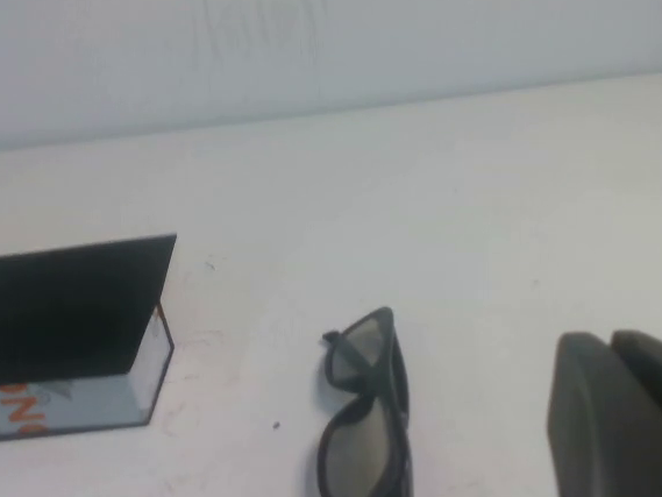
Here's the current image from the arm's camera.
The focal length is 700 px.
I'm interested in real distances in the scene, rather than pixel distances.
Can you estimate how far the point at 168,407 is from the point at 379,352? 11.7 centimeters
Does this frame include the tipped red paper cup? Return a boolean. false
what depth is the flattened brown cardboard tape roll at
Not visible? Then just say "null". null
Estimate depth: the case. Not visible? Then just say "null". 40.3 centimeters
